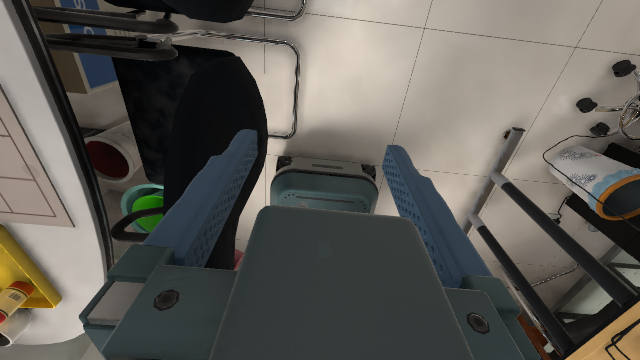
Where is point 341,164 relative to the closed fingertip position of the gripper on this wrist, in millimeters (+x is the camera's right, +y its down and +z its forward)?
(98, -52, 1038)

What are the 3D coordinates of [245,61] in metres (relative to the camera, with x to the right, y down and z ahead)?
(-0.300, -0.477, 1.057)

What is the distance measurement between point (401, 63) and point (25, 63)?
1.055 meters

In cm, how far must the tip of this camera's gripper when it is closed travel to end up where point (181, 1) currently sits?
28.0

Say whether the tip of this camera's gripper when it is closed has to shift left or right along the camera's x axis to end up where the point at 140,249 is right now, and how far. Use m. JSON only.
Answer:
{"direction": "left", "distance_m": 0.051}

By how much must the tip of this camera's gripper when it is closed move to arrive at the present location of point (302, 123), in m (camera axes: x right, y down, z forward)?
(-0.081, -0.238, 1.026)

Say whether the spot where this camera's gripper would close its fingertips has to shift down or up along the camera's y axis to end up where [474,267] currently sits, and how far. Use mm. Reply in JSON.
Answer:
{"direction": "down", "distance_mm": 48}

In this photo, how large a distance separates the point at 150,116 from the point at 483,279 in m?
0.815

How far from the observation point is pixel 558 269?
1700 mm

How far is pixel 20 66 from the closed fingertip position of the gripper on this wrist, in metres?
0.451

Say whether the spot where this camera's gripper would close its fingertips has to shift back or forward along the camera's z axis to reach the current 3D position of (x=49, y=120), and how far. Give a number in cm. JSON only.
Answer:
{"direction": "forward", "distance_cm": 21.6}

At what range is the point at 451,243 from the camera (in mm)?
93

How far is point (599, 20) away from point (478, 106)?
467 mm

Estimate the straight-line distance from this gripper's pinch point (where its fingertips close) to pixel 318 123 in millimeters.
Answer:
1052

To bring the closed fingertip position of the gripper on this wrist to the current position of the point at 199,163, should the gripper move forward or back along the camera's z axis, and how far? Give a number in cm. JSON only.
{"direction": "forward", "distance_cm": 15.3}

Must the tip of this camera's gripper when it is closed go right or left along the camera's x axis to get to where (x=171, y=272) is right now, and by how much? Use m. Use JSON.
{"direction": "left", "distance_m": 0.035}

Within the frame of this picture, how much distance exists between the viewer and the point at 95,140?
3.042 feet

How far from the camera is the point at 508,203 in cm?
142.1

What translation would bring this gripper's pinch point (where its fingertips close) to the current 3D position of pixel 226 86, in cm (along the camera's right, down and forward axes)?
(-18.3, -16.2, 34.3)

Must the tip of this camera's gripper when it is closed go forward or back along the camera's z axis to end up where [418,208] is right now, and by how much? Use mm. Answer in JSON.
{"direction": "back", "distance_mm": 57}
